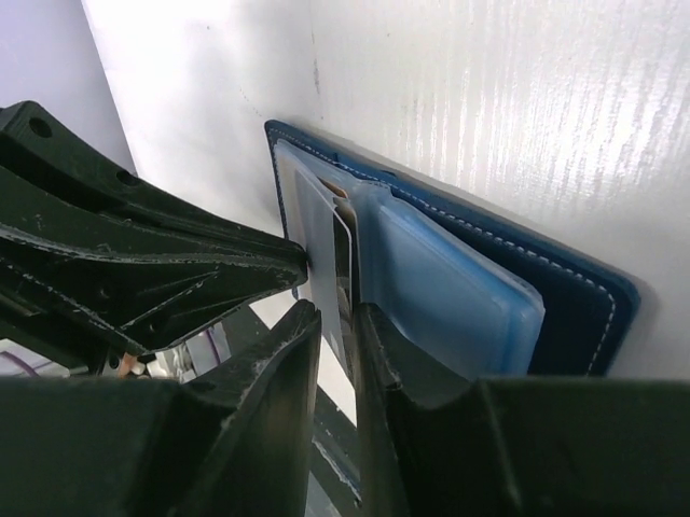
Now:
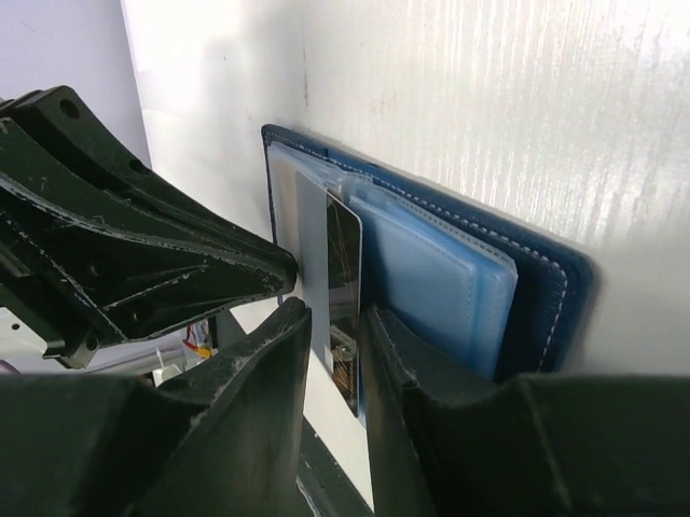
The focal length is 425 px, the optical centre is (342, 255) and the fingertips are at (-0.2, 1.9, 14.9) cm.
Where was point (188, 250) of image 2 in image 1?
[199, 261]
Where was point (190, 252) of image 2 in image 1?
[202, 263]
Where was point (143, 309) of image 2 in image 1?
[159, 319]
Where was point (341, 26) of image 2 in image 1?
[361, 10]
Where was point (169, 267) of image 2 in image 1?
[180, 278]
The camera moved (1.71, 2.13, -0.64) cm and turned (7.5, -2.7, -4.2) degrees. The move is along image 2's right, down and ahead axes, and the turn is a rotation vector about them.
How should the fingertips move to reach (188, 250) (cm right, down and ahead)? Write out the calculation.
In image 1: (199, 261)
Lens distortion: small
Corrected for the turn = (199, 261) rotated by (-7.5, 2.7, 4.2) degrees = (218, 307)
Disparity in y = 307 − 250 = 57 px
Pixels from centre = 307 − 255 = 52 px
Depth = (focal length × move down − pixels from centre × move ahead) ÷ disparity = (425 × 2.13 − 52 × (-0.64)) ÷ 57 = (905.25 − (-33.28)) ÷ 57 = 938.53 ÷ 57 = 16.5 cm
Right of the camera = (x − centre x) × depth ÷ focal length = (188 − 342) × 16.5 ÷ 425 = -6.0 cm
Down from the camera = (y − centre y) × depth ÷ focal length = (250 − 255) × 16.5 ÷ 425 = -0.2 cm
From the fingertips = (right, down, depth) − fingertips = (-6.0, -0.2, 16.5) − (-0.2, 1.9, 14.9) = (-5.8, -2.1, 1.6) cm
Would the fingertips close on that exact spot? no
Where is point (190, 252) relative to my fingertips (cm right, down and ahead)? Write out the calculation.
In image 1: (202, 263)
Lens distortion: small
Corrected for the turn = (202, 263) rotated by (-7.5, 2.7, 4.2) degrees = (220, 309)
Disparity in y = 309 − 252 = 57 px
Pixels from centre = 309 − 255 = 54 px
Depth = (focal length × move down − pixels from centre × move ahead) ÷ disparity = (425 × 2.13 − 54 × (-0.64)) ÷ 57 = (905.25 − (-34.56)) ÷ 57 = 939.81 ÷ 57 = 16.5 cm
Right of the camera = (x − centre x) × depth ÷ focal length = (190 − 342) × 16.5 ÷ 425 = -5.9 cm
Down from the camera = (y − centre y) × depth ÷ focal length = (252 − 255) × 16.5 ÷ 425 = -0.1 cm
From the fingertips = (right, down, depth) − fingertips = (-5.9, -0.1, 16.5) − (-0.2, 1.9, 14.9) = (-5.7, -2.0, 1.6) cm
Would the fingertips close on that exact spot? no
